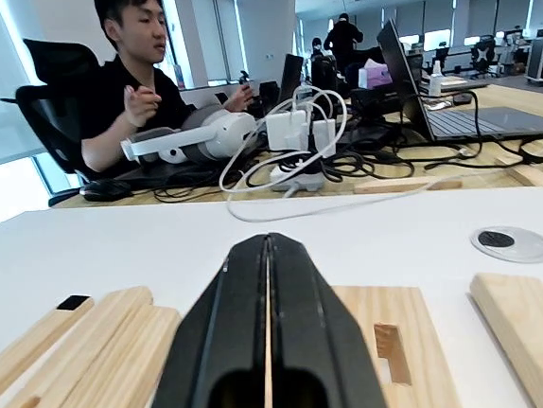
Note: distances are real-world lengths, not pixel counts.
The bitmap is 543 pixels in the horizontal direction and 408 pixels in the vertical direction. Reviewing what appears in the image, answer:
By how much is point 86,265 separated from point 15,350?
13.8 centimetres

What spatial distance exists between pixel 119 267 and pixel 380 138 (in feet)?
1.773

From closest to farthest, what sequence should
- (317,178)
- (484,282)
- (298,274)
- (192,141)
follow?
(298,274)
(484,282)
(317,178)
(192,141)

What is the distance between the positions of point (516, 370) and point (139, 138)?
71.0 centimetres

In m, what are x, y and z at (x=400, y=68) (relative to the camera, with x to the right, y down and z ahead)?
(0.267, -0.279, 0.621)

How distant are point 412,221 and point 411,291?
145mm

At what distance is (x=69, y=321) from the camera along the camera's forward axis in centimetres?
21.7

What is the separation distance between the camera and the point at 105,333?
18.2 centimetres

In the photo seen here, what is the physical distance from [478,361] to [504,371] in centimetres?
1.2

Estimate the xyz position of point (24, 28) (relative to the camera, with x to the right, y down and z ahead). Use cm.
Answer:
(-108.7, -76.8, 127.2)

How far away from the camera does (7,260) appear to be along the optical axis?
0.363 m

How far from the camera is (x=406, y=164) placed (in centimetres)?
49.4

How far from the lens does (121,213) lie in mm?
457

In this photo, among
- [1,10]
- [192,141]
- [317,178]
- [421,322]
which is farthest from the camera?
[1,10]

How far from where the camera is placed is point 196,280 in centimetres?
26.4

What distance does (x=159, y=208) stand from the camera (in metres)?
0.450

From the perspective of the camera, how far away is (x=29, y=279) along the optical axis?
1.013 feet

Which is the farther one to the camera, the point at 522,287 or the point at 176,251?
the point at 176,251

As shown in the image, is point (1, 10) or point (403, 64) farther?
point (1, 10)

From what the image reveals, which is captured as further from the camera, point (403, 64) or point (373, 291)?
point (403, 64)

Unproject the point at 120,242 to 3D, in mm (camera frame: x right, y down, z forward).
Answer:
(-192, 50, 360)

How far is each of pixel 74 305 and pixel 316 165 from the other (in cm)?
33.5

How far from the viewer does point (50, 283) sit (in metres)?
0.296
